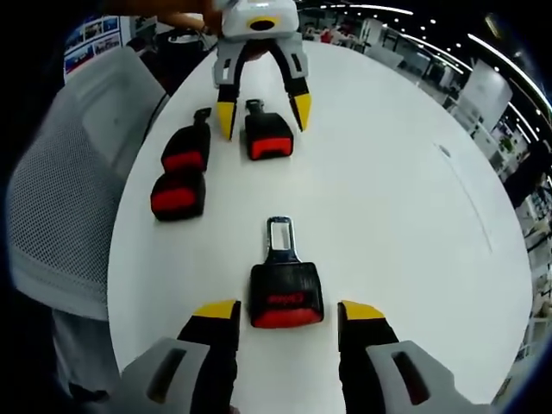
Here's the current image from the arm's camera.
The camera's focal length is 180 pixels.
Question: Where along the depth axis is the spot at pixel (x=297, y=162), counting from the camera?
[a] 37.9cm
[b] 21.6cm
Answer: [b]

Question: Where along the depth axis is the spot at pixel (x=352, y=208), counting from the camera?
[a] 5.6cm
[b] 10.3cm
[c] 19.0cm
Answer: [c]

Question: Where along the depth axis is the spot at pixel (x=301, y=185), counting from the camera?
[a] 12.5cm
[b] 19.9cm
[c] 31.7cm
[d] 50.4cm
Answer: [b]

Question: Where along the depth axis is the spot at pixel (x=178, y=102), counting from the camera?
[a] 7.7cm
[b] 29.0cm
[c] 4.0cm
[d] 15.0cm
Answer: [b]

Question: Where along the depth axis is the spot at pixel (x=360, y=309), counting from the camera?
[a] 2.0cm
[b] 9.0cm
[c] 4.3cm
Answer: [b]

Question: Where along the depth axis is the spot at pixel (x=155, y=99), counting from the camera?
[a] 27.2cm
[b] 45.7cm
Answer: [a]

